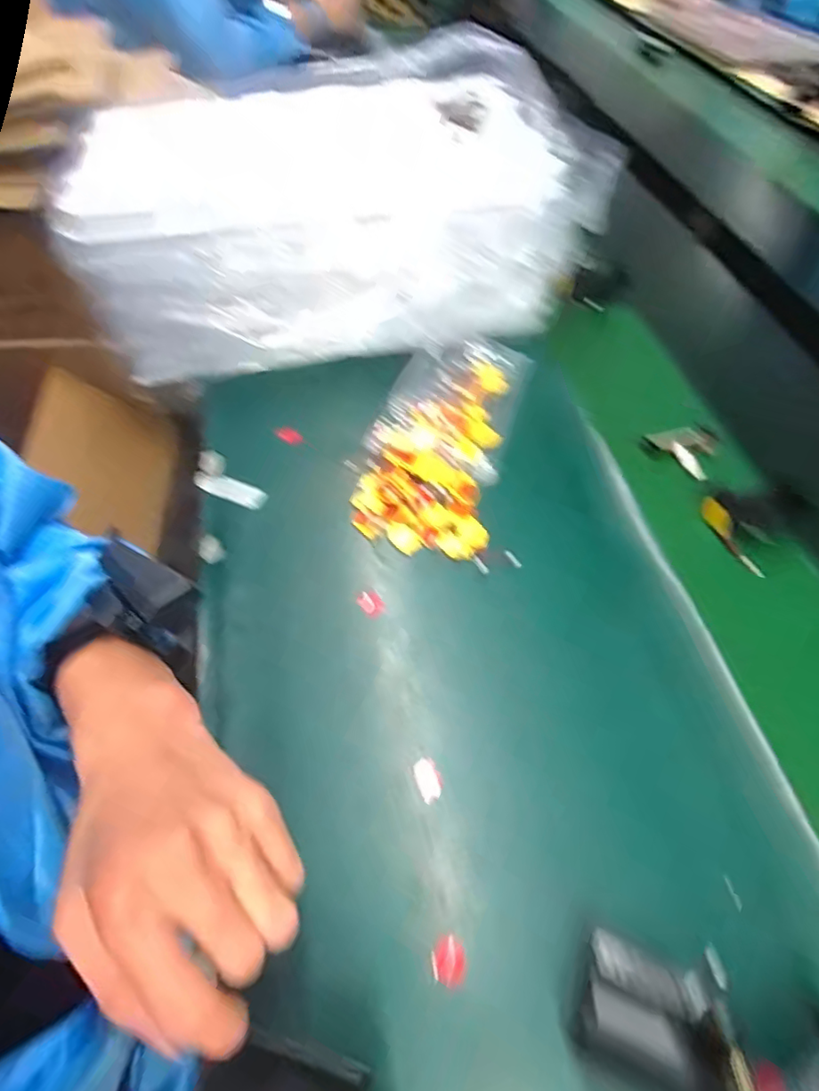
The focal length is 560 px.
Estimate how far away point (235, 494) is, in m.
0.495
